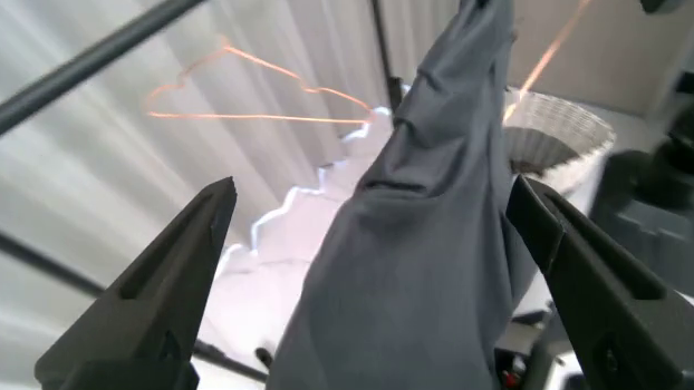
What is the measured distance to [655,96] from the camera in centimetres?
147.5

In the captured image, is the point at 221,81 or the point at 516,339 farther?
the point at 221,81

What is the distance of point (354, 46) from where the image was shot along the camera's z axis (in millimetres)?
1587

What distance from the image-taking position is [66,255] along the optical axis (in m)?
1.084

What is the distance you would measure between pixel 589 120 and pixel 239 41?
1.093m

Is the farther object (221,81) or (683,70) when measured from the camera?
(683,70)

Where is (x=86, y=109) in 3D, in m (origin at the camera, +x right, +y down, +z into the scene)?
(-0.700, -0.230, 0.963)

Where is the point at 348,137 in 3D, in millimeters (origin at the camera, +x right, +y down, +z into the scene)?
(8, -293, 1865)

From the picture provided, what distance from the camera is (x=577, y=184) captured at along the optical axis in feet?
3.489

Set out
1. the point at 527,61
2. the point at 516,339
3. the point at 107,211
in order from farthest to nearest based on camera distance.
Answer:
the point at 527,61
the point at 107,211
the point at 516,339

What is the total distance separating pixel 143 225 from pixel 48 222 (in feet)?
0.891

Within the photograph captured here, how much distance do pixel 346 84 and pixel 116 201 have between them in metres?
1.033

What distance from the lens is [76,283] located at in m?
0.511

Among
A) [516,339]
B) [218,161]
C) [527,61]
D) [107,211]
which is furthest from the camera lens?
[527,61]

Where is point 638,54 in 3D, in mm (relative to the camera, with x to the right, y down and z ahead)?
(1133, -549, 1413)

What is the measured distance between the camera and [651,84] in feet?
4.779

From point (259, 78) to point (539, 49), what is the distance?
49.71 inches

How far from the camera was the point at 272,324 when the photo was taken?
1.364 meters

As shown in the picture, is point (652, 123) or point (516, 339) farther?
point (652, 123)

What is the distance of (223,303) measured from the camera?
147.1cm

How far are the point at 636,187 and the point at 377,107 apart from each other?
1.513 m

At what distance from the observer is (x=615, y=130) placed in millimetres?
1546

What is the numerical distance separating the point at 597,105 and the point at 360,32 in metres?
1.112
